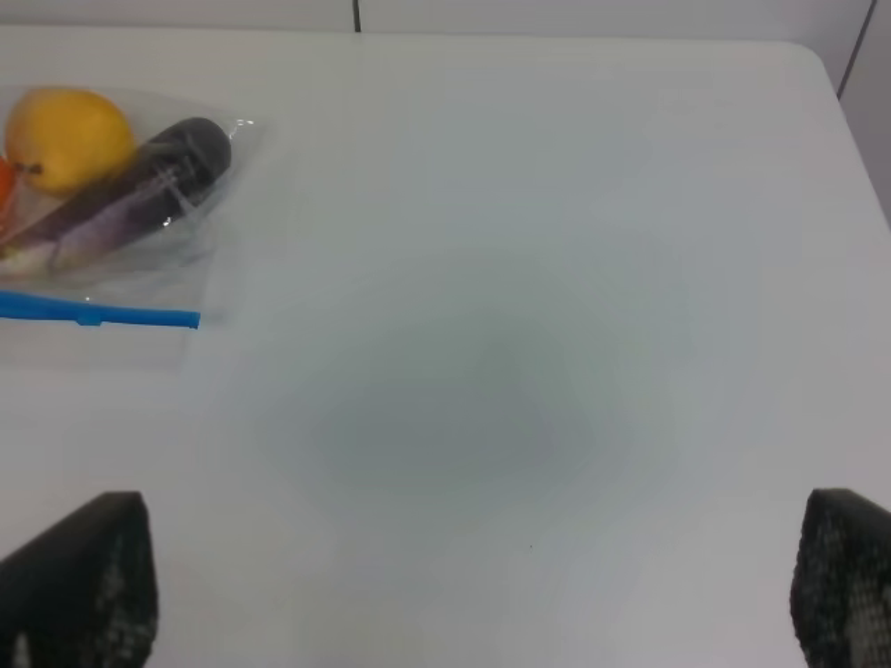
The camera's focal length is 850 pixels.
Query: How far off is the zipper strip seen at (98, 315) from the hand's fingertips?
A. 36.0 cm B. 25.6 cm
Result: A. 36.0 cm
